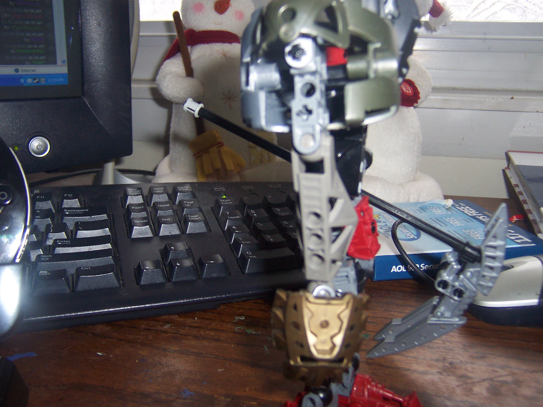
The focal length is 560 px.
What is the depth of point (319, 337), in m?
0.218
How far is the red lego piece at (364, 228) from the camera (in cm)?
24.1
